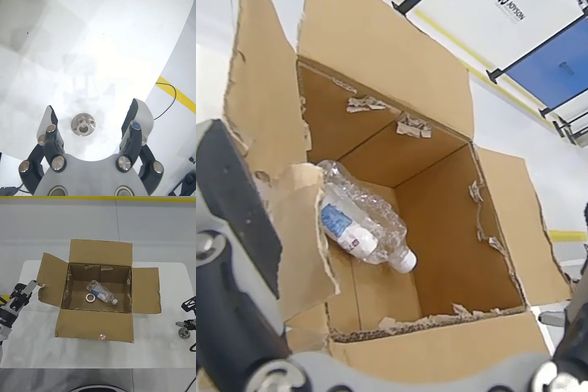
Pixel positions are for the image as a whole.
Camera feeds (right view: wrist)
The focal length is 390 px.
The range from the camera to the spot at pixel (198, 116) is 17 inches.
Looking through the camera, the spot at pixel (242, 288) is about 3 inches away.
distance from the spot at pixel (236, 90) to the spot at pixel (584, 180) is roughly 202 inches
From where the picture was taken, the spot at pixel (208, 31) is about 52 inches away.
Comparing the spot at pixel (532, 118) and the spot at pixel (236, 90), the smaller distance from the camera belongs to the spot at pixel (236, 90).
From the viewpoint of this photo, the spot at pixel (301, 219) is 6 inches away.
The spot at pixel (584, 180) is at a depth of 184 inches.
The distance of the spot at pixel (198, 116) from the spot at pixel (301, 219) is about 13 inches.
